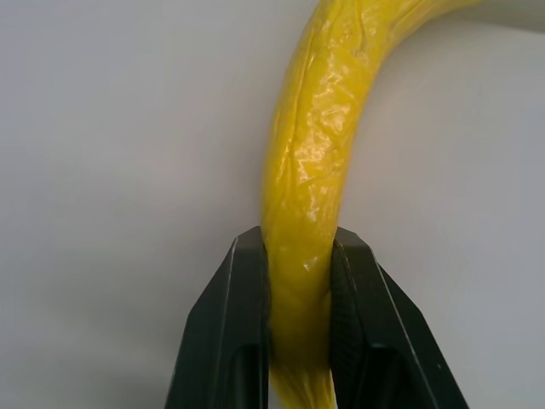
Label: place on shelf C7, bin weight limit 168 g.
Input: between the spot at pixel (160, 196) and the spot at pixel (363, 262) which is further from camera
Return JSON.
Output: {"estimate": "spot at pixel (160, 196)"}
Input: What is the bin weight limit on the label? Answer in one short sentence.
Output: The bin weight limit is 168 g.
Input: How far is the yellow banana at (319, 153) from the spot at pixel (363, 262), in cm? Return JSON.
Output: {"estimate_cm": 2.4}
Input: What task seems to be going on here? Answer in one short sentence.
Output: The gripper seems to be picking up or placing a long, curved yellow object that looks like a banana.
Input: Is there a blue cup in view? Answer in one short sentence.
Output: No, there is no blue cup in view.
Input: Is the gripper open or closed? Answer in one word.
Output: Closed
